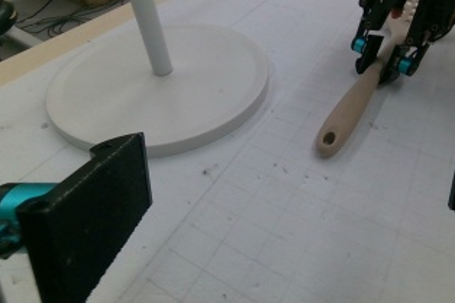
What does the handle at pixel x=339, y=123 measure across?
a: 1.9 cm
b: 4.2 cm
c: 19.7 cm
d: 9.1 cm
Answer: a
